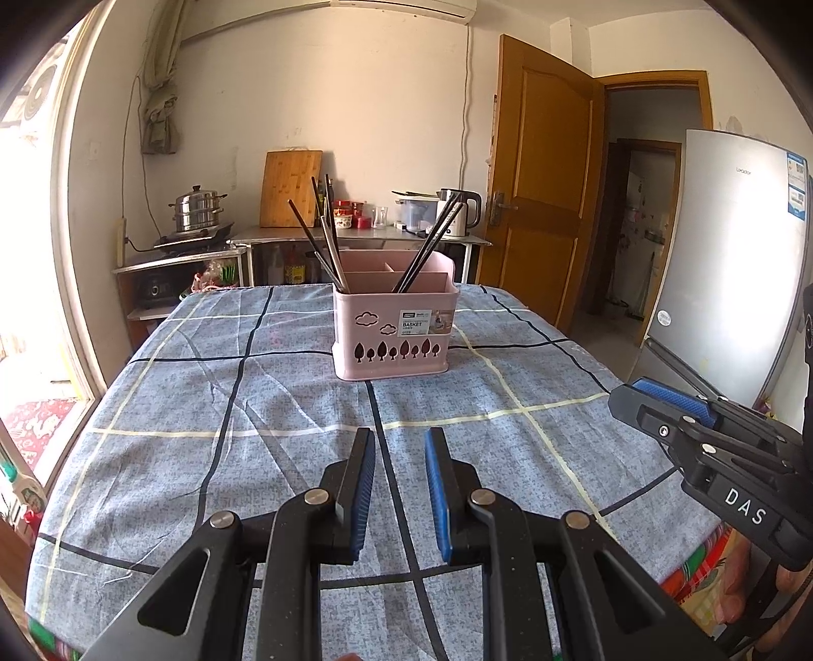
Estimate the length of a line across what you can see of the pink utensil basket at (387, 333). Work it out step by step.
Actual size ≈ 14.2 cm
Opposite edges: (334, 314), (453, 316)
Size in pixels = sqrt((453 - 334)^2 + (316 - 314)^2) = 119 px
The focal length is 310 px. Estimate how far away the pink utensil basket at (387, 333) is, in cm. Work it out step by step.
Depth = focal length * actual size / size in pixels = 310 * 14.2 / 119 = 37.0 cm
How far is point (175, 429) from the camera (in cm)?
26.3
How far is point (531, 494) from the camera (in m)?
0.243
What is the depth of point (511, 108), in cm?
114.4
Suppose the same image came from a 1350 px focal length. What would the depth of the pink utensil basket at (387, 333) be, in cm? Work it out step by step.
Depth = focal length * actual size / size in pixels = 1350 * 14.2 / 119 = 161.1 cm
